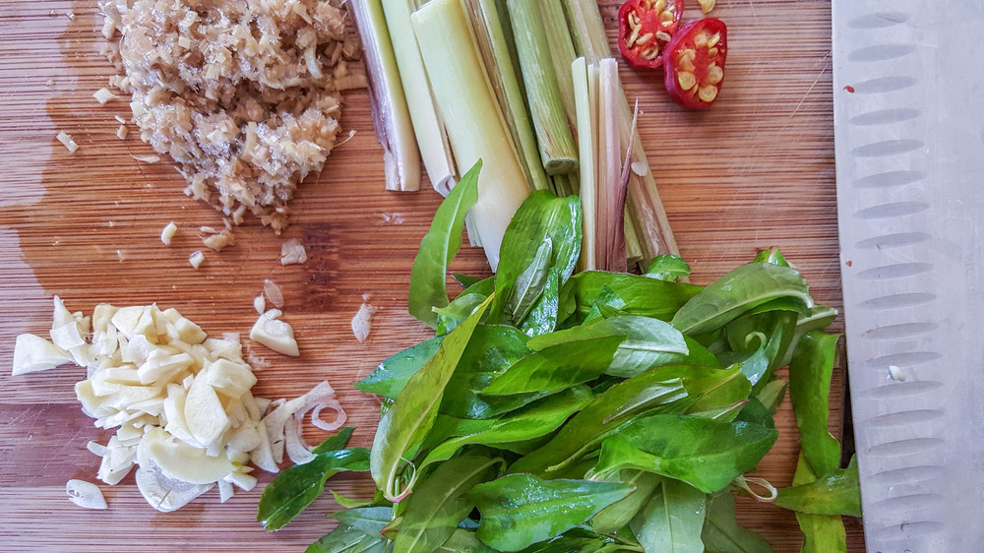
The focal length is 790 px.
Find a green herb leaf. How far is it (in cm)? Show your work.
Location: (416, 410)
Edge pixels: (377, 485), (487, 300)
Size in the image = √((487 − 377)² + (485 − 300)²) = 215 px
Real size ≈ 4.5 cm
Distance from the camera = focal length × real size ÷ size in the image = 790 × 4.5 ÷ 215 = 16.5 cm
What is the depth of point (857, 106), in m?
0.20
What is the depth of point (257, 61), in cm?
19.6
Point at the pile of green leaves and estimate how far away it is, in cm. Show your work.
Location: (583, 407)
Edge pixels: (268, 486), (829, 383)
Size in the image = √((829 − 268)² + (486 − 383)²) = 570 px
Real size ≈ 12.6 cm
Distance from the camera = focal length × real size ÷ size in the image = 790 × 12.6 ÷ 570 = 17.5 cm
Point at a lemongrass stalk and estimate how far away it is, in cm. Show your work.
Location: (586, 155)
Edge pixels: (583, 57), (590, 270)
Size in the image = √((590 − 583)² + (270 − 57)²) = 213 px
Real size ≈ 5.2 cm
Distance from the camera = focal length × real size ÷ size in the image = 790 × 5.2 ÷ 213 = 19.3 cm
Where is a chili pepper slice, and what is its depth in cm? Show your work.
Location: (696, 63)
Edge pixels: (687, 107), (707, 18)
Size in the image = √((707 − 687)² + (107 − 18)²) = 91 px
Real size ≈ 2.4 cm
Distance from the camera = focal length × real size ÷ size in the image = 790 × 2.4 ÷ 91 = 20.8 cm
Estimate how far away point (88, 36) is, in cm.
21.0
